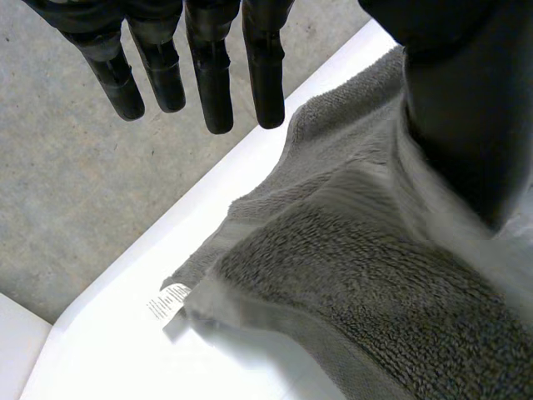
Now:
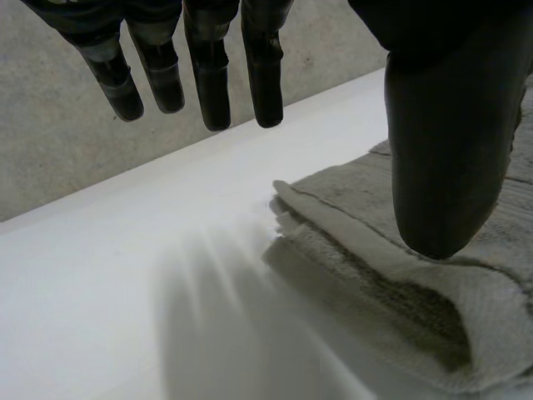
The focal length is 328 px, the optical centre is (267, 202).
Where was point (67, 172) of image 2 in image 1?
[129, 218]
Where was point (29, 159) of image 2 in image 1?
[93, 219]
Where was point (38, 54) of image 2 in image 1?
[68, 120]
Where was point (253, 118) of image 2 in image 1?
hidden
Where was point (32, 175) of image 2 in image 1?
[100, 232]
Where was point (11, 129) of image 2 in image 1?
[69, 197]
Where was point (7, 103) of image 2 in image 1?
[58, 175]
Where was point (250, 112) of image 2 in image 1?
hidden
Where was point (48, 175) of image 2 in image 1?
[114, 227]
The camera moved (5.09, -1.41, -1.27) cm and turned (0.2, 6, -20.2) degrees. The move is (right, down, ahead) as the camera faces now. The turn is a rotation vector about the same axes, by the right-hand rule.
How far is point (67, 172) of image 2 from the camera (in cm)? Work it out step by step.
Match in image 1: (129, 218)
Lens distortion: small
Without the rotation = (129, 218) rotated by (-0.2, -6, 20.2) degrees = (90, 163)
Shift in x = 90 - 67 = 23 px
Pixels from centre = 90 - 267 = -177 px
Depth = (focal length * move right - pixels from centre * move ahead) / shift = (328 * 5.09 - (-177) * (-1.27)) / 23 = (1669.52 - 224.79) / 23 = 1444.73 / 23 = 62.8 cm
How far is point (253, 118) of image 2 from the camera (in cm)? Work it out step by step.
Match in image 1: hidden, so can't triangulate
Depth ~ 71.7 cm
